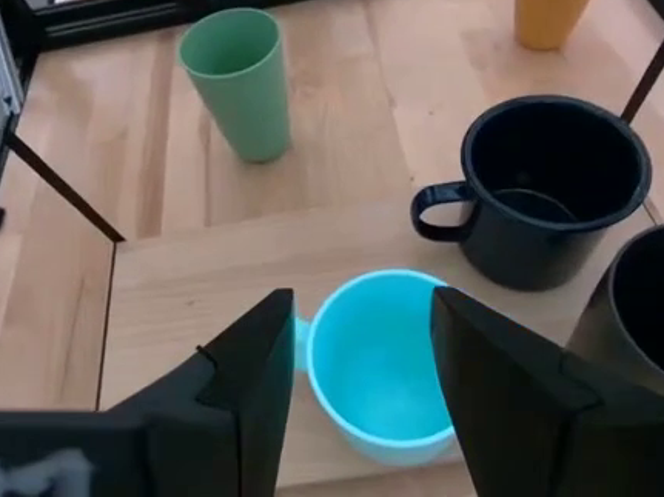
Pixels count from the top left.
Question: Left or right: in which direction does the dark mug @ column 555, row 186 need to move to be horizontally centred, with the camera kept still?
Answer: left

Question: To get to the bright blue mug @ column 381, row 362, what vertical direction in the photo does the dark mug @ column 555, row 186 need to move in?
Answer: down

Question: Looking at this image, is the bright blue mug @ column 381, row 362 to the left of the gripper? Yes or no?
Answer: no

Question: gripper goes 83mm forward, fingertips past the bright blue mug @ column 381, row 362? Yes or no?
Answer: no

